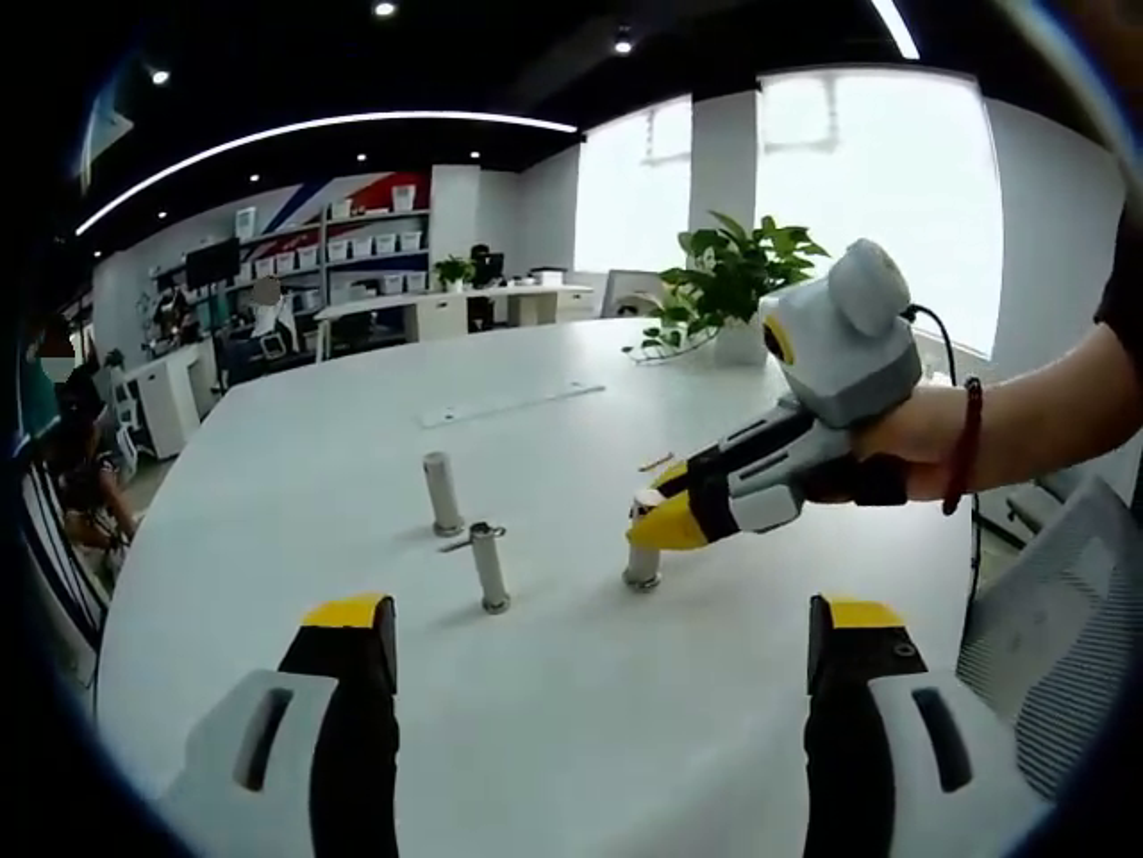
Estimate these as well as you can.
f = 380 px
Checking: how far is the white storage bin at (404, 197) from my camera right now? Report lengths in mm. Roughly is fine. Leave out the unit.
4005
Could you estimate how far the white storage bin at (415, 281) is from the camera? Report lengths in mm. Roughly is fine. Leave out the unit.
4456
